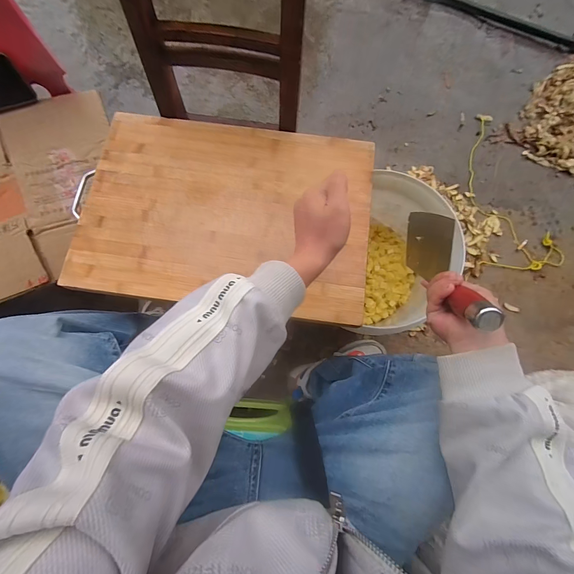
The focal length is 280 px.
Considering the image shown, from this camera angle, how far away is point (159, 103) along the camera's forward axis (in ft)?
1.706

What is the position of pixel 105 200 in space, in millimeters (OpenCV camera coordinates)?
(-314, -150, 491)

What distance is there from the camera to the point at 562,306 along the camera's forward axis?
2.687 ft

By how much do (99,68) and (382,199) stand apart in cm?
105.9

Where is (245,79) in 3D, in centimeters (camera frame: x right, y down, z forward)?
(-13.9, -70.0, 95.7)

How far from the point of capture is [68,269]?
45.8 cm

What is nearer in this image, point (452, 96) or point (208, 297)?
point (208, 297)

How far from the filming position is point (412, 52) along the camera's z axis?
96.9 centimetres

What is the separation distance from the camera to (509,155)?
88.7 cm

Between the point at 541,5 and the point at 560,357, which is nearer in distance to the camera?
the point at 560,357

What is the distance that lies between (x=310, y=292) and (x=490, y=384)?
0.251 m

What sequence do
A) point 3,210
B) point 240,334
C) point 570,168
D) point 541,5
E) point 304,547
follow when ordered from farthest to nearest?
1. point 541,5
2. point 570,168
3. point 3,210
4. point 240,334
5. point 304,547

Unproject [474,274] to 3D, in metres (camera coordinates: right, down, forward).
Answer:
(0.537, -0.036, 0.815)

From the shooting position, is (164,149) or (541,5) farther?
(541,5)

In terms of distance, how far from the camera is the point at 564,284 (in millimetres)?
825

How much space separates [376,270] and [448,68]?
2.688 ft

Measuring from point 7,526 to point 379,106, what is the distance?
3.763ft

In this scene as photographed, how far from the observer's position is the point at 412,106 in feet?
3.031

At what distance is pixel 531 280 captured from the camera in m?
0.821

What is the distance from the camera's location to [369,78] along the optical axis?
3.118 feet

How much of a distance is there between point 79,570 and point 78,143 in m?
0.691

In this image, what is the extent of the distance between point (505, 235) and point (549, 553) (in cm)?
83.1

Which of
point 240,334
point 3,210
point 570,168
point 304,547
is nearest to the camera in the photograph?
point 304,547
